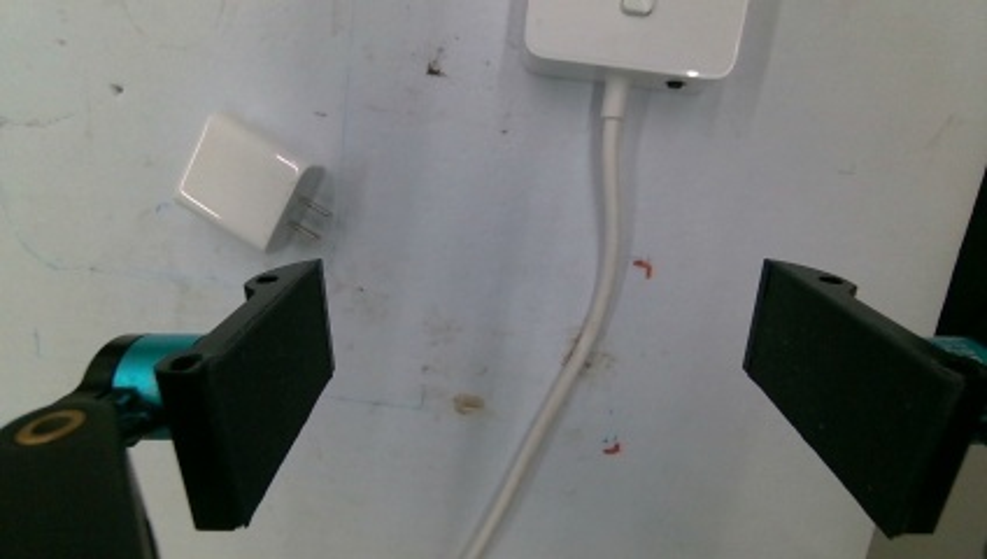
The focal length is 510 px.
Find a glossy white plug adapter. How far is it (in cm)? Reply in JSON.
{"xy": [247, 185], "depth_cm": 22.1}
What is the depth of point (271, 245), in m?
0.227
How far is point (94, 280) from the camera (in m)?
0.259
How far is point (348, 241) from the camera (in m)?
0.248
